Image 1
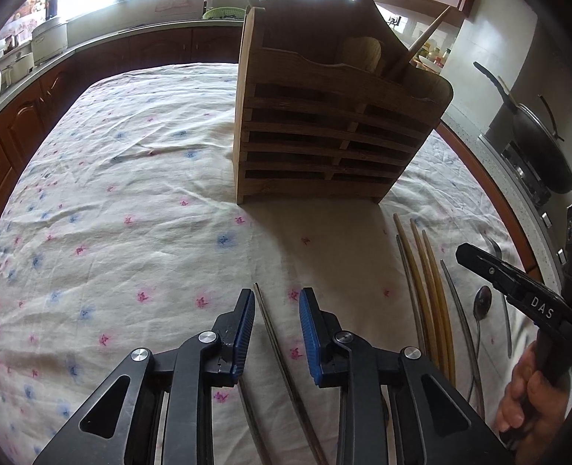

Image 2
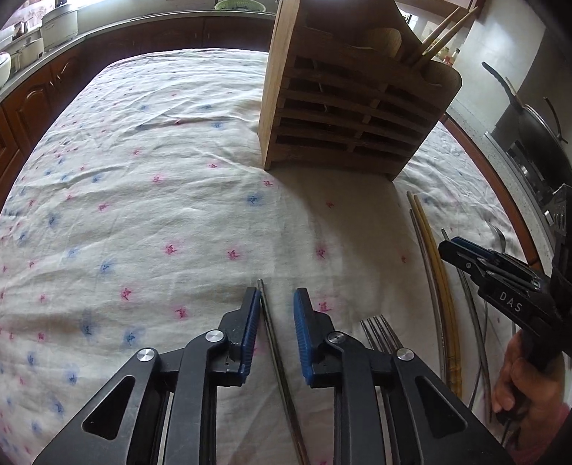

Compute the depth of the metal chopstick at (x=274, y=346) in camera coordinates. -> 0.112 m
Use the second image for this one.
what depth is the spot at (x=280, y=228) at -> 0.152 m
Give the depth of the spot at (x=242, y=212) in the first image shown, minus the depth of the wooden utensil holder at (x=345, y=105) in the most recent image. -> 0.030 m
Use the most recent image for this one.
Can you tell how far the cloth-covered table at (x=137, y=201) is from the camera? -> 0.136 m
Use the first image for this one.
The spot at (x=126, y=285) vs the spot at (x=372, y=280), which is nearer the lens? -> the spot at (x=126, y=285)
